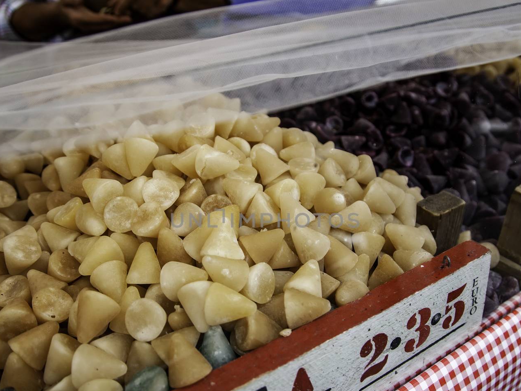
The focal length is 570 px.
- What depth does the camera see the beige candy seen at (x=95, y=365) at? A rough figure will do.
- 11 inches from the camera.
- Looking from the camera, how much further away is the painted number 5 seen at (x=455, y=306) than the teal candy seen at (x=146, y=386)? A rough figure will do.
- 2 inches.
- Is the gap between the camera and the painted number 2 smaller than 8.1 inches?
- No.
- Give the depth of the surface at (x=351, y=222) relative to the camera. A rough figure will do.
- About 13 inches.
